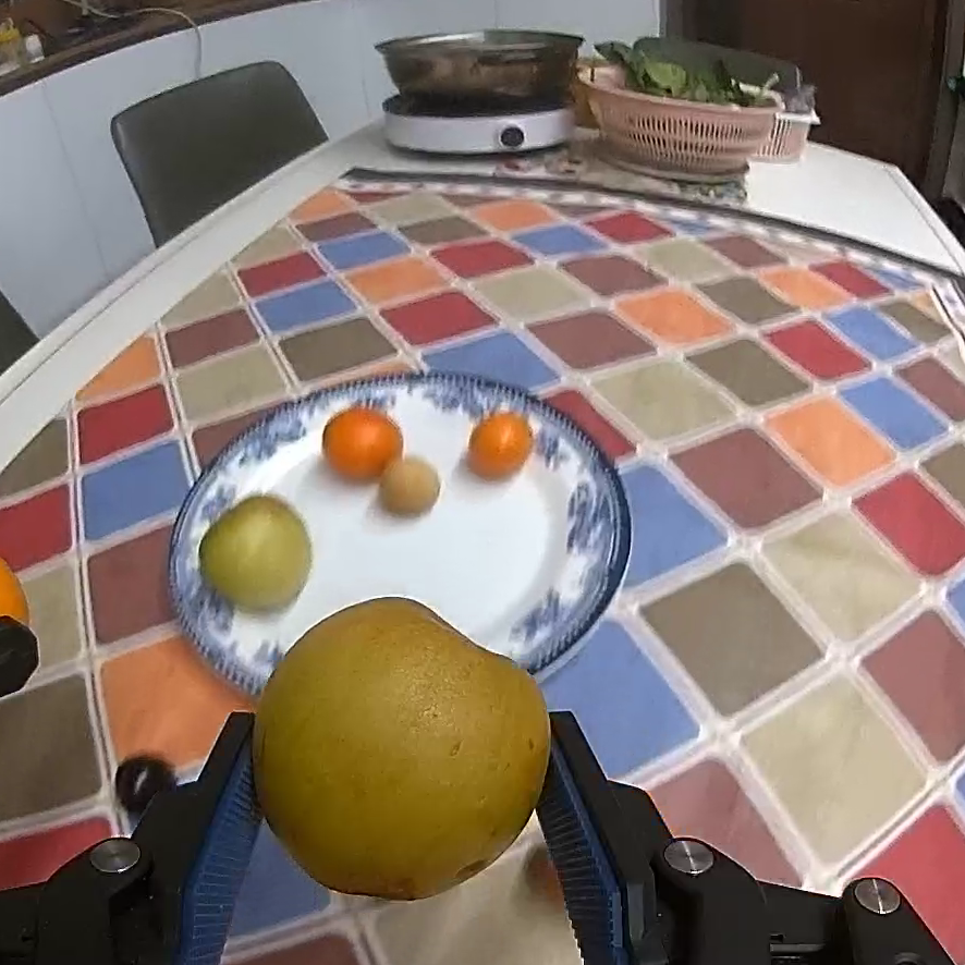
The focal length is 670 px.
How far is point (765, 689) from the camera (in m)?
0.243
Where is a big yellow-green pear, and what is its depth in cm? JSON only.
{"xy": [403, 747], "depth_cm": 9.3}
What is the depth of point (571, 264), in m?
0.494
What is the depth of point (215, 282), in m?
0.540
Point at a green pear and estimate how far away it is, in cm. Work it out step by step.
Pixel: (256, 550)
Edges: (218, 597), (300, 515)
Size in the image = sqrt((300 - 218)^2 + (597 - 515)^2) = 116 px
Actual size ≈ 4.9 cm
Depth = focal length * actual size / size in the image = 670 * 4.9 / 116 = 28.3 cm
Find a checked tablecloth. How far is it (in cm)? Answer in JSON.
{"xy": [880, 582], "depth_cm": 26.7}
